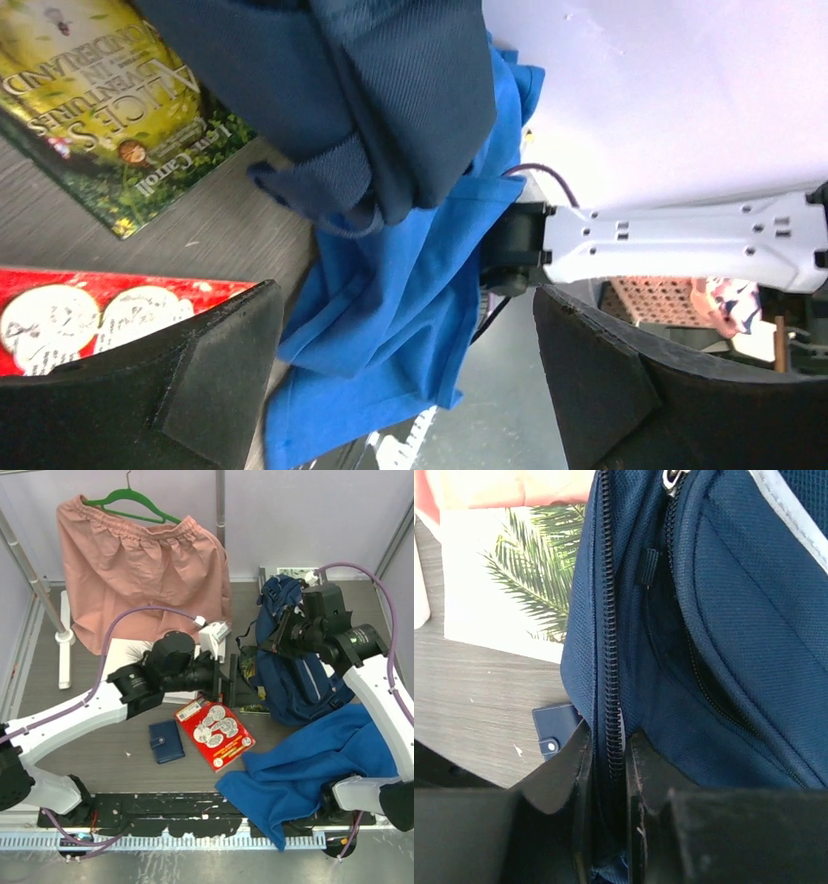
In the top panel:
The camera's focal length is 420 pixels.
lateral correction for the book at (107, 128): Left: 20.4 cm.
